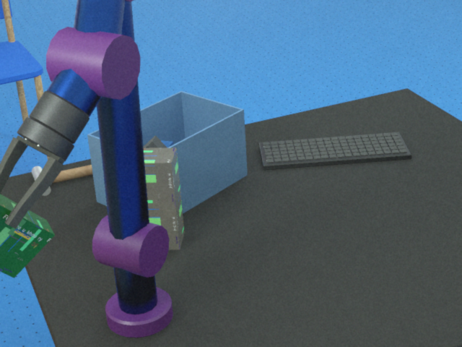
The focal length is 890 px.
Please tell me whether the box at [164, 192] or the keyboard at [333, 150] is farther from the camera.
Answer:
keyboard
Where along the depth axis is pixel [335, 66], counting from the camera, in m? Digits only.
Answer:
4.54
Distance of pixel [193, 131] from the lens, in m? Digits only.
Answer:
2.18
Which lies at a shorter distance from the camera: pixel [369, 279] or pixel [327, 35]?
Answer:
pixel [369, 279]
